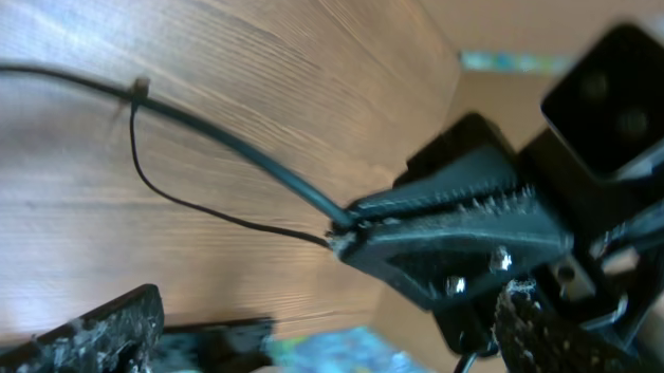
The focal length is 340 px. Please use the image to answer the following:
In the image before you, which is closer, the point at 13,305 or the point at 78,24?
the point at 78,24

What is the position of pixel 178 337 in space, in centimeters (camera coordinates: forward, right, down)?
(53.5, -24.0, 23.6)

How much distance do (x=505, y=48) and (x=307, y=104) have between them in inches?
22.54

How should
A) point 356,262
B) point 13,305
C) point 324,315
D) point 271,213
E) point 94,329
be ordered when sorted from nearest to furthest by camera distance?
point 94,329, point 356,262, point 13,305, point 271,213, point 324,315

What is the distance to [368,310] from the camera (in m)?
0.977

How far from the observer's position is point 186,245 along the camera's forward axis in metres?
0.527

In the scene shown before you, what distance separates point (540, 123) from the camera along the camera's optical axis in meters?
0.856

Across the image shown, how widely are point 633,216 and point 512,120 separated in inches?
33.77

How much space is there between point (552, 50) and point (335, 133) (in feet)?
1.860

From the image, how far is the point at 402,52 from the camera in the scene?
77.4cm

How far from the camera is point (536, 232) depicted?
124mm

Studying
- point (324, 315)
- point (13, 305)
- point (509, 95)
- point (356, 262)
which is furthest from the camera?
point (509, 95)

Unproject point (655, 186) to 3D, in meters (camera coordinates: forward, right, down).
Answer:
(0.124, 0.119, 0.000)

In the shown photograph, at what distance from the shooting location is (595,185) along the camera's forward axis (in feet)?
0.469

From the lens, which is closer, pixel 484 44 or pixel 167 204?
pixel 167 204

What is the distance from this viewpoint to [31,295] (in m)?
0.403

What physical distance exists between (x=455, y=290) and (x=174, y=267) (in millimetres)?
485

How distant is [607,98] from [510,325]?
88 mm

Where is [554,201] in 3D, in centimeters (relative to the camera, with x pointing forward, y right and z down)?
(15.2, 10.0, 0.7)

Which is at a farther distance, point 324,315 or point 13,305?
point 324,315

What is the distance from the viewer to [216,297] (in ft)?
1.943

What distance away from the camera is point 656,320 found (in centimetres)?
17.0

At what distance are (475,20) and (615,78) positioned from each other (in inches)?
30.98
